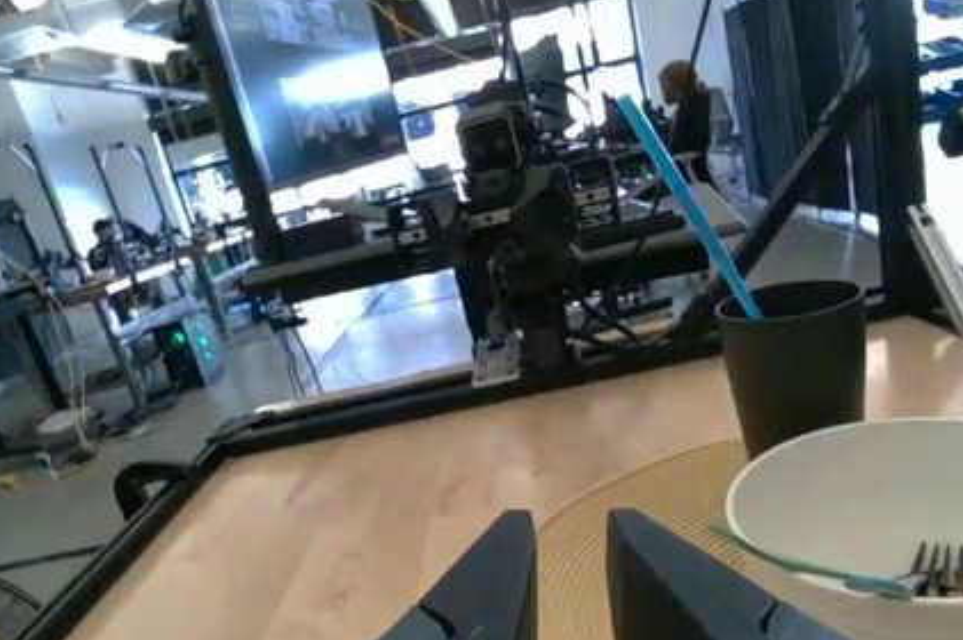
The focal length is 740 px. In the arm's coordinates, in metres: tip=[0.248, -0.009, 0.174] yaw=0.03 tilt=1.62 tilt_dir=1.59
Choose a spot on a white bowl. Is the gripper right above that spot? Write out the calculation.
White bowl: at (863, 490)
Spot straight below the gripper: below the image
Error right in the image: about 0.148 m
Error up in the image: about 0.244 m
Image right, in the arm's axes = (cos(yaw), sin(yaw)) = (cos(0.03), sin(0.03)) = (1.000, 0.030)
Image up, in the arm's axes = (-sin(yaw), cos(yaw)) = (-0.030, 1.000)
Move = error right * image right + error up * image up = 0.148 * (1.000, 0.030) + 0.244 * (-0.030, 1.000) = (0.141, 0.248) m
Goal = tip + move = (0.248, -0.009) + (0.141, 0.248) = (0.389, 0.239) m
Distance to move = sqrt(0.141^2 + 0.248^2) = 0.285 m
Lined up (within 0.02 m)? 0.285 >= 0.02, so no
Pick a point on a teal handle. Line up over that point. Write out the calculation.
Teal handle: at (863, 584)
Spot straight below the gripper: below the image
Error right in the image: about 0.099 m
Error up in the image: about 0.136 m
Image right, in the arm's axes = (cos(yaw), sin(yaw)) = (cos(0.03), sin(0.03)) = (1.000, 0.030)
Image up, in the arm's axes = (-sin(yaw), cos(yaw)) = (-0.030, 1.000)
Move = error right * image right + error up * image up = 0.099 * (1.000, 0.030) + 0.136 * (-0.030, 1.000) = (0.095, 0.139) m
Goal = tip + move = (0.248, -0.009) + (0.095, 0.139) = (0.343, 0.130) m
Distance to move = sqrt(0.095^2 + 0.139^2) = 0.168 m
Lined up before moving (within 0.02 m)? 0.168 >= 0.02, so no
